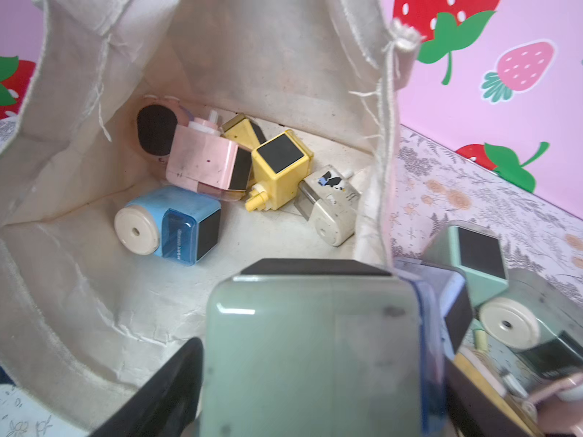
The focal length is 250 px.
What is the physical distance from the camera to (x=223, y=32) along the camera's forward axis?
0.239 m

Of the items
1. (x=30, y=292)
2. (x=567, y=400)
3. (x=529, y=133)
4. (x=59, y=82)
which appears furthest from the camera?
(x=529, y=133)

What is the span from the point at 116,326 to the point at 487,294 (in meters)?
0.354

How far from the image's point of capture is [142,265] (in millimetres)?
270

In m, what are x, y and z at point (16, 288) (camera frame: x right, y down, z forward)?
(-0.175, 0.042, 0.169)

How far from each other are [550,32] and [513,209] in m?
0.246

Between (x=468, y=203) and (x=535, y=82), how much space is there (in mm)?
204

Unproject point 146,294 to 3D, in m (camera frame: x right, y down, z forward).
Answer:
(-0.144, 0.070, 0.254)

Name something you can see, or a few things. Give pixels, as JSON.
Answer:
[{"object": "sage green pencil sharpener", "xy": [313, 355]}]

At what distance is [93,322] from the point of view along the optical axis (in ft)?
0.714

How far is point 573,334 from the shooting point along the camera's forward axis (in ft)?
0.682

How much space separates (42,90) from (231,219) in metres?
0.202

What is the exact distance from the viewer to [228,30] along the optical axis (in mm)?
236

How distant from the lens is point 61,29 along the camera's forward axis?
13.9 cm

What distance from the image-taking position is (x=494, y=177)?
16.89 inches

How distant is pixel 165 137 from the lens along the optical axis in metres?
0.284

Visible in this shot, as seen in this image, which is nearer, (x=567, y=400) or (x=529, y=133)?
(x=567, y=400)
